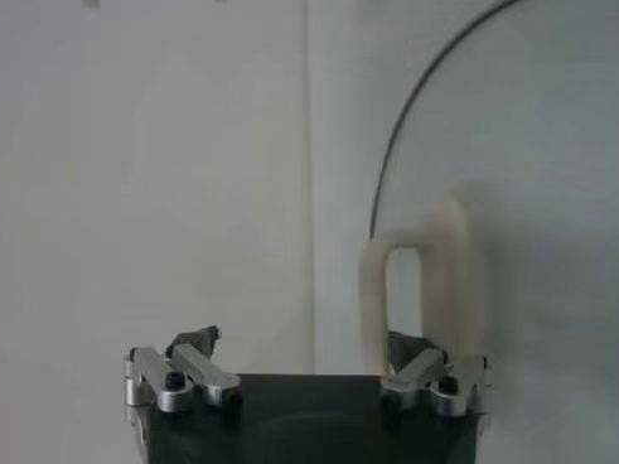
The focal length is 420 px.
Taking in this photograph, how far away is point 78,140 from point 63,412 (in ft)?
1.058

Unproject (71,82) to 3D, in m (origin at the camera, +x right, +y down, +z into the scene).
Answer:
(-0.268, -0.168, 0.447)

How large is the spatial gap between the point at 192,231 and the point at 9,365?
0.261 m

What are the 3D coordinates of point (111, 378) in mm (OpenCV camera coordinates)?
(-239, 177, 483)

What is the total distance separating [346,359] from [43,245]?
0.362m

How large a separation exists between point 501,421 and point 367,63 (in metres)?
0.268

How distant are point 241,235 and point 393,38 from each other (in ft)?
0.952

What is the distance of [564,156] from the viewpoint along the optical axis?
168 millimetres

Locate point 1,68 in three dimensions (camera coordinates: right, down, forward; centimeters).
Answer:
(-33.6, -17.8, 42.9)

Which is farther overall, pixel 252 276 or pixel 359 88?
pixel 252 276

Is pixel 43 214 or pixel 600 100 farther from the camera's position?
pixel 43 214

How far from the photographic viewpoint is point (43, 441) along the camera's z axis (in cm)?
47.1

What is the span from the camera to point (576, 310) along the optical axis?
167 millimetres

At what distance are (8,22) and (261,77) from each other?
281 millimetres

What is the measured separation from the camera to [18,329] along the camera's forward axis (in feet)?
1.493

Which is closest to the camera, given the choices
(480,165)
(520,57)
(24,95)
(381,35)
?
(520,57)

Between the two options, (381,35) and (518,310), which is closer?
(518,310)

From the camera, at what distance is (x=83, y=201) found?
0.461 meters

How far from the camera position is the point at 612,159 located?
0.491 feet

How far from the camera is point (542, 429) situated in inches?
7.33

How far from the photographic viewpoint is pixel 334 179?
429mm

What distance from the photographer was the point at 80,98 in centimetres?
45.1

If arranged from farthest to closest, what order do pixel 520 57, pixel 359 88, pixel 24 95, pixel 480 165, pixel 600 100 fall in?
pixel 24 95 > pixel 359 88 > pixel 480 165 > pixel 520 57 > pixel 600 100
